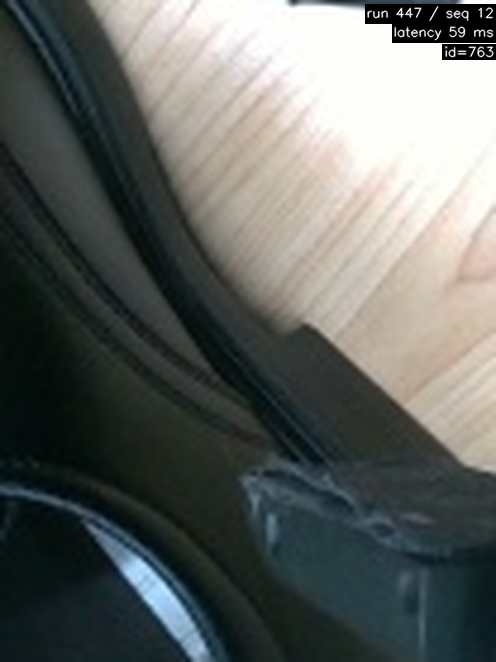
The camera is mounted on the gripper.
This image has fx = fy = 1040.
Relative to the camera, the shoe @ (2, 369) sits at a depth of 16.3 cm.
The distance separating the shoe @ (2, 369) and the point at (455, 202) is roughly 9.5 cm.
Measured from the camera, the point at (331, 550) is 8.3 cm away.
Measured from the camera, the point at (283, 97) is 21.6 cm away.
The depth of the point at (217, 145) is 22.7 cm.
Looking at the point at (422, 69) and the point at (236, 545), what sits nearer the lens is the point at (236, 545).
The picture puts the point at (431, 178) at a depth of 20.5 cm.
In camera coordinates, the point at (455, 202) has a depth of 20.5 cm.
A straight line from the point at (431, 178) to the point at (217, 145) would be 4.9 cm long.
